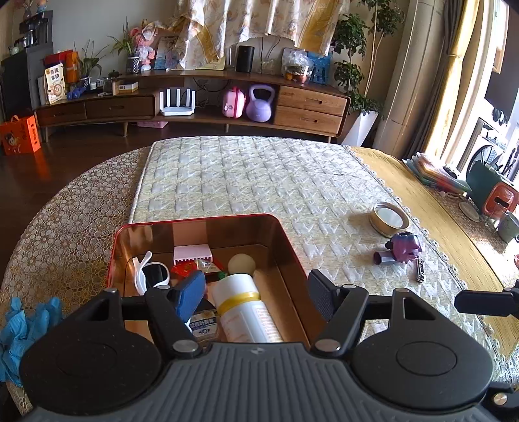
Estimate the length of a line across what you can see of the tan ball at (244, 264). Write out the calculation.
Actual size: about 3.1 cm
Edge pixels: (228, 263), (255, 265)
Size in the image = sqrt((255 - 228)^2 + (265 - 263)^2) = 27 px
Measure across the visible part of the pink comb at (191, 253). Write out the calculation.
Actual size: about 4.2 cm
Edge pixels: (173, 254), (211, 252)
Size in the image = sqrt((211 - 173)^2 + (254 - 252)^2) = 38 px
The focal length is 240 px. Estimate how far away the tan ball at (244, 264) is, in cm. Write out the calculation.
Depth = focal length * actual size / size in the image = 240 * 3.1 / 27 = 27.6 cm
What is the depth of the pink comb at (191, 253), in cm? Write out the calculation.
Depth = focal length * actual size / size in the image = 240 * 4.2 / 38 = 26.5 cm
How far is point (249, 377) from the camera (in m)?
0.05
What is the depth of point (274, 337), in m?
0.18
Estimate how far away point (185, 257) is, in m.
0.25
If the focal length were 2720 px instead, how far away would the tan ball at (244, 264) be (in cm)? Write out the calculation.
Depth = focal length * actual size / size in the image = 2720 * 3.1 / 27 = 312.3 cm
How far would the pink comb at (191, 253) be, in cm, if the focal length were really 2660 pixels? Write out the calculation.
Depth = focal length * actual size / size in the image = 2660 * 4.2 / 38 = 294.0 cm
